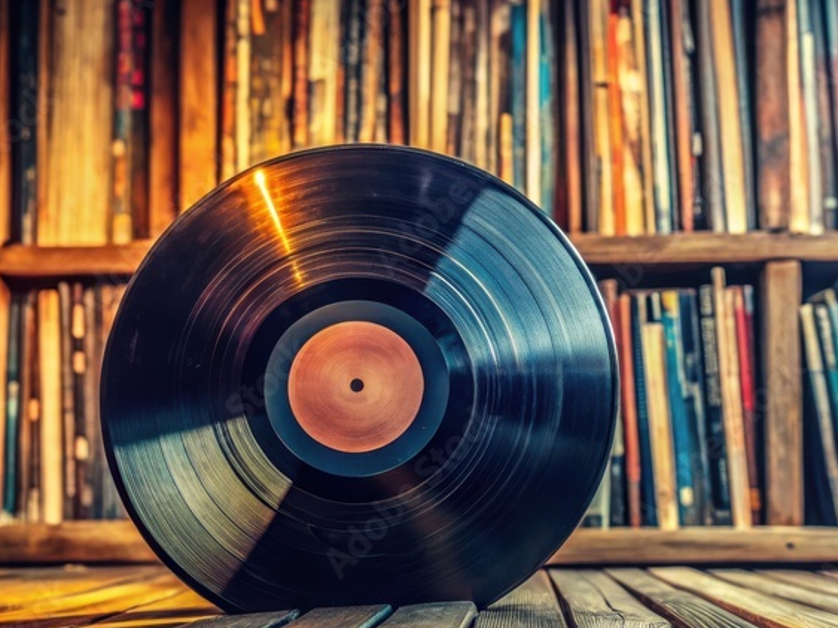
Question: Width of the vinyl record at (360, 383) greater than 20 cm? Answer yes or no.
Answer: Yes

